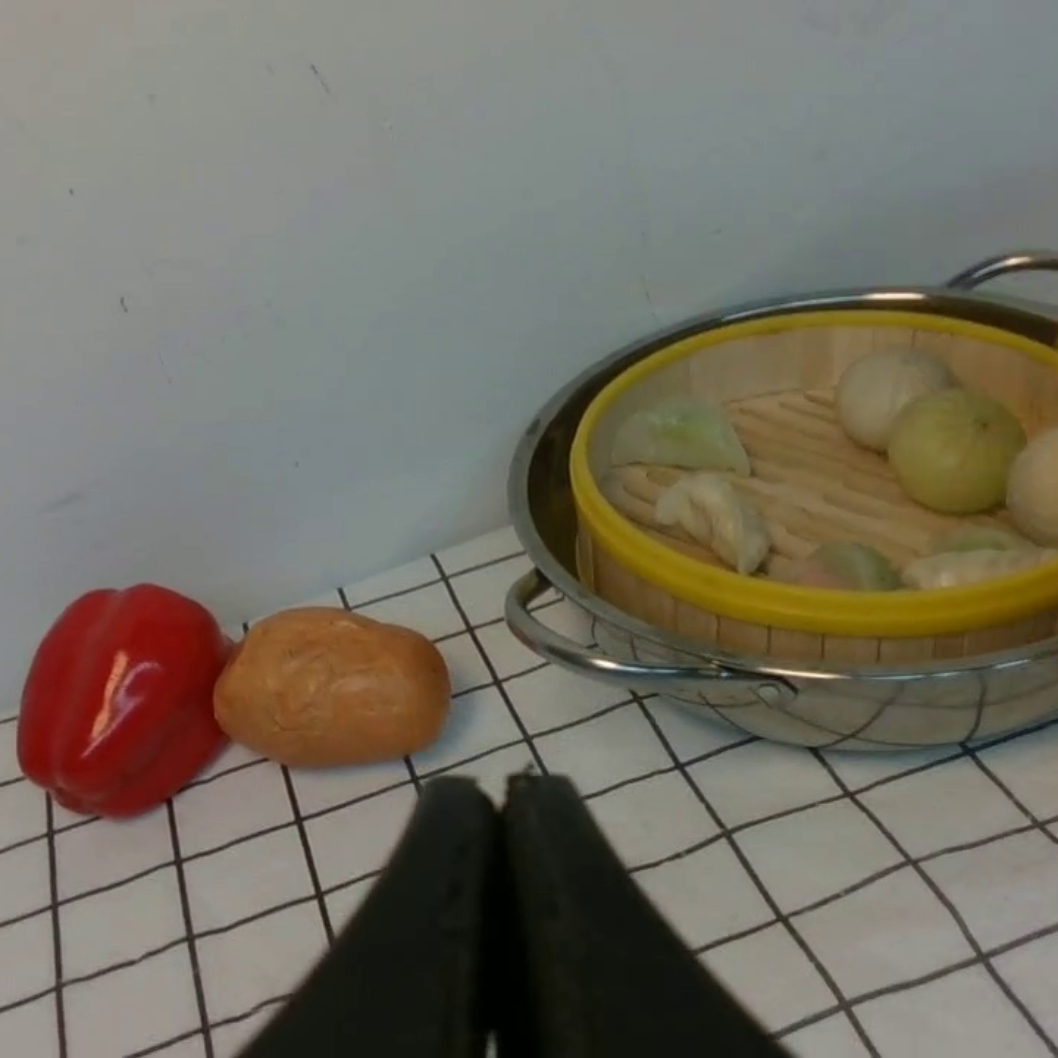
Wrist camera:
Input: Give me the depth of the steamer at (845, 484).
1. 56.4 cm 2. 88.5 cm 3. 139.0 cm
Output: 1. 56.4 cm
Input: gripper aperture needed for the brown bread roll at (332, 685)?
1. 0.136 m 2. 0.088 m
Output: 2. 0.088 m
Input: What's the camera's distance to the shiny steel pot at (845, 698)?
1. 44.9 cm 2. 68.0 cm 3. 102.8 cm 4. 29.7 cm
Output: 1. 44.9 cm
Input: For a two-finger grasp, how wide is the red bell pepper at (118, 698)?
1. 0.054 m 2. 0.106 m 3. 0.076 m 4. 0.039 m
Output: 3. 0.076 m
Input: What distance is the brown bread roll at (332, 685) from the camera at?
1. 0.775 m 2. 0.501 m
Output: 2. 0.501 m
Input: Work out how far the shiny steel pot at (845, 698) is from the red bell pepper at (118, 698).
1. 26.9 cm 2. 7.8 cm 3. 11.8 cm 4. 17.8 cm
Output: 1. 26.9 cm
